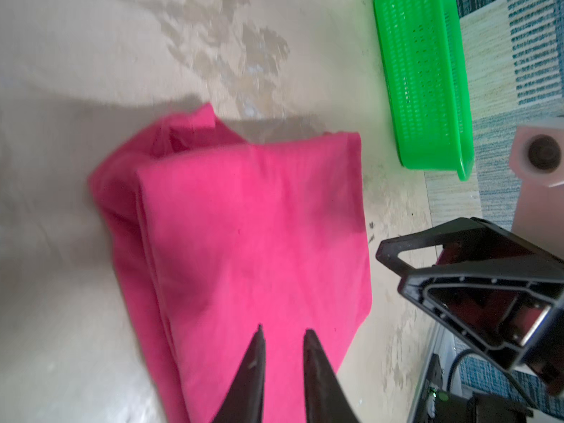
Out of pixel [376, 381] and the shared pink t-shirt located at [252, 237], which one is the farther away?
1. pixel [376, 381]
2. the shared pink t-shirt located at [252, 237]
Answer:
1.
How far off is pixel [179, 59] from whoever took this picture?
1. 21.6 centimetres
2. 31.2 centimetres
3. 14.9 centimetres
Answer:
3.
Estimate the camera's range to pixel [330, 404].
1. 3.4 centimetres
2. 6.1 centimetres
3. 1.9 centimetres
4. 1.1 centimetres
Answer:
2.
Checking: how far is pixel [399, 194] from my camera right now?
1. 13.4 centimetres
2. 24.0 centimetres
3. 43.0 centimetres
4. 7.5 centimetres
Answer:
3.
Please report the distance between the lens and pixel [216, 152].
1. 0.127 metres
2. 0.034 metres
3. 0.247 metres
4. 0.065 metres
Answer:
1.
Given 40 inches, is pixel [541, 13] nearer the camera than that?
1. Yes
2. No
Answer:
1.
